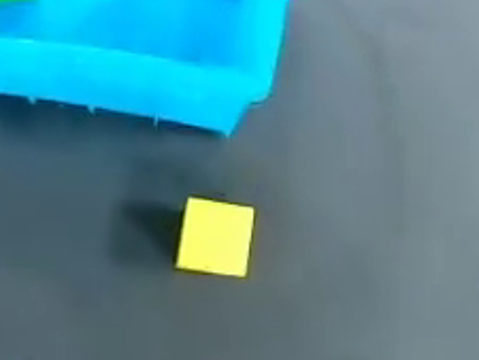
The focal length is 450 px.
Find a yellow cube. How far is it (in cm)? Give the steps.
Position in the image: (216, 233)
Opposite edges: (181, 232), (250, 243)
Apparent span = sqrt((250 - 181)**2 + (243 - 232)**2) = 70 px
True span ~ 3.1 cm
Depth = focal length * true span / apparent span = 450 * 3.1 / 70 = 19.9 cm
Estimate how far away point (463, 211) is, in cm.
24.1
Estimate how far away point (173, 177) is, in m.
0.231
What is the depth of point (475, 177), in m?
0.245
